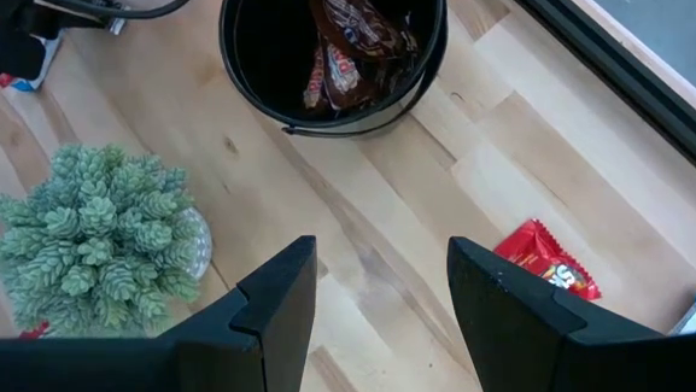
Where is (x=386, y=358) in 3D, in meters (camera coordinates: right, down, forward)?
(0.032, 0.135, 0.325)

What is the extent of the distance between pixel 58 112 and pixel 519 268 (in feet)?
1.667

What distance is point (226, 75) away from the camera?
386 mm

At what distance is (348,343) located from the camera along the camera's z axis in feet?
1.095

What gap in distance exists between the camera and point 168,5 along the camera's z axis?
0.400m

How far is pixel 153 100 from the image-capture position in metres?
0.404

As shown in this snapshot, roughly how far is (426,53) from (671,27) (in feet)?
0.767

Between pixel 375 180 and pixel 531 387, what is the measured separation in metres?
0.279

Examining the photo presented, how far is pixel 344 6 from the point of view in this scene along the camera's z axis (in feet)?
0.960

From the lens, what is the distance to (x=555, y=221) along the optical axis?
30.4 cm

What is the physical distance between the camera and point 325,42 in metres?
0.312

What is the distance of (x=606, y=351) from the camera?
0.049m

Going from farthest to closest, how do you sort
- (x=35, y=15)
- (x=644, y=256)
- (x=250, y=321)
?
1. (x=35, y=15)
2. (x=644, y=256)
3. (x=250, y=321)

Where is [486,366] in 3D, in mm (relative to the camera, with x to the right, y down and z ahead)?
(30, 36, 83)

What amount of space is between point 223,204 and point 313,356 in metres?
0.161

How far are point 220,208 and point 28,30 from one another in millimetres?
232

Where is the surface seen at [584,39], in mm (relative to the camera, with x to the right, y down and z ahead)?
(186, -123, 301)

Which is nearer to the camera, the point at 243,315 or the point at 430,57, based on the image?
the point at 243,315

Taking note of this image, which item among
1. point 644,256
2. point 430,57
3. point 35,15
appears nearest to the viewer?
point 430,57

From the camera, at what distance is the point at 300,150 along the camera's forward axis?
36.0cm

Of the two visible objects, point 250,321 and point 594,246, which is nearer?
point 250,321

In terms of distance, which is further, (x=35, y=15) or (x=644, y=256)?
(x=35, y=15)

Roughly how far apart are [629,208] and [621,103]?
83 millimetres
